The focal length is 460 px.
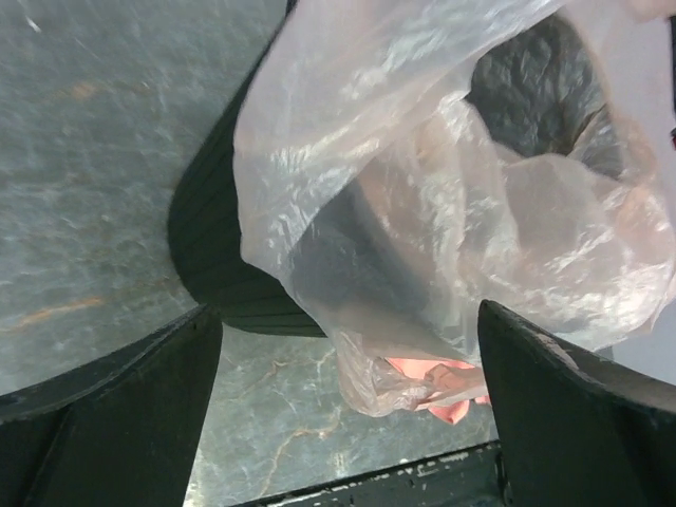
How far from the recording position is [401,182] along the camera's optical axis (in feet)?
0.514

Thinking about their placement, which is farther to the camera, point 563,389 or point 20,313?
point 20,313

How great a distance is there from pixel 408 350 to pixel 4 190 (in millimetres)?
308

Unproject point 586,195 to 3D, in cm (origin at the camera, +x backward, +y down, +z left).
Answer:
(-20.4, -2.6, -11.4)

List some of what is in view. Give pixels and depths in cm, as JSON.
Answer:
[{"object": "bag", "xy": [448, 201], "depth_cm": 16.1}]

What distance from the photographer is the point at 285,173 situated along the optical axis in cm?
14.9

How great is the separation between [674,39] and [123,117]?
38.6 cm

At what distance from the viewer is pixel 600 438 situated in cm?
7.3

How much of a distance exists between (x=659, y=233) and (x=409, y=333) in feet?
0.443

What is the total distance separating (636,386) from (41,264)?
365mm

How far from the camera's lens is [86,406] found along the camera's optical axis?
75mm

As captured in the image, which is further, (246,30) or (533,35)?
(246,30)

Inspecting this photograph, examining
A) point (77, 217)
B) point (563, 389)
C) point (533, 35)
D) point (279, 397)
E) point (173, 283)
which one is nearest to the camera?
point (563, 389)

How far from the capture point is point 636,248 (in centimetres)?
20.3

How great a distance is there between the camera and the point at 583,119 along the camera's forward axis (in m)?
0.290

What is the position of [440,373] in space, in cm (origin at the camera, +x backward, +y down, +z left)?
(-23.8, 6.3, -5.4)

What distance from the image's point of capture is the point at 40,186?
0.339 metres

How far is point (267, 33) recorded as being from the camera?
1.584ft
